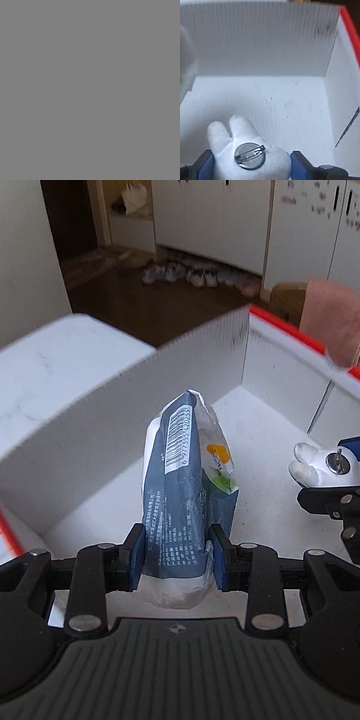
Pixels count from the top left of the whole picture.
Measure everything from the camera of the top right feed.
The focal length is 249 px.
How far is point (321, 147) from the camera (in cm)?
25.5
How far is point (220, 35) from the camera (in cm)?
26.2
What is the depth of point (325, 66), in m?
0.295
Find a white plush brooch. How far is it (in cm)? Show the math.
Position in the image: (249, 164)
Edges: (215, 163), (289, 157)
Span in the image = sqrt((289 - 215)**2 + (163 - 157)**2) = 74 px
Physical span ~ 4.1 cm
Distance = focal length * physical span / span in the image = 249 * 4.1 / 74 = 13.8 cm
